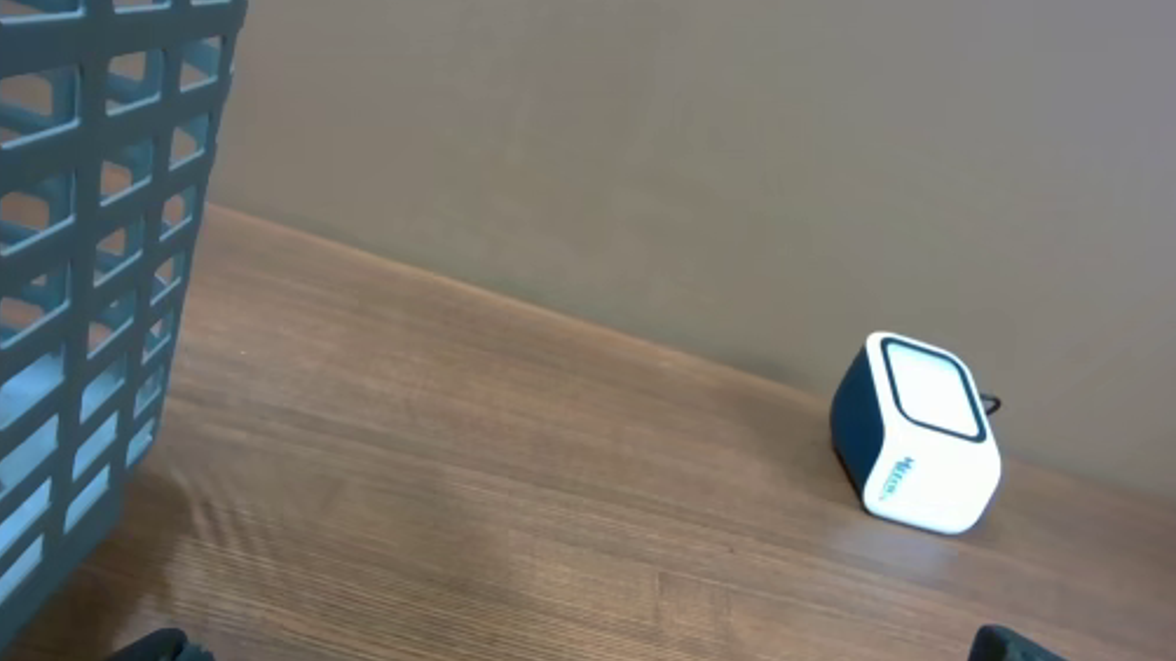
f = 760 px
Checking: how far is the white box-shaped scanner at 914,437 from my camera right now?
The camera is 49.5 centimetres from the white box-shaped scanner at 914,437.
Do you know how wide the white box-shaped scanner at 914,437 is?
11.9 centimetres or so.
